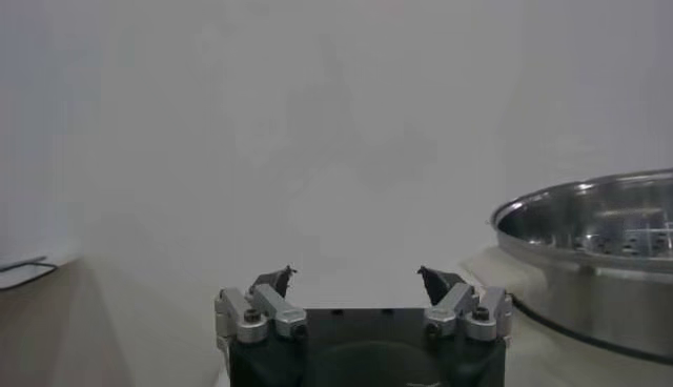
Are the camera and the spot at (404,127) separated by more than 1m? no
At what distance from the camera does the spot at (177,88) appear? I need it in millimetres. 587
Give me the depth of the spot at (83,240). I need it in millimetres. 628
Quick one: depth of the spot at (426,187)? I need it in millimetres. 651
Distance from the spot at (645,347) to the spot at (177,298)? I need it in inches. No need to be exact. 27
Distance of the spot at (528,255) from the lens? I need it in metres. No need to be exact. 0.29
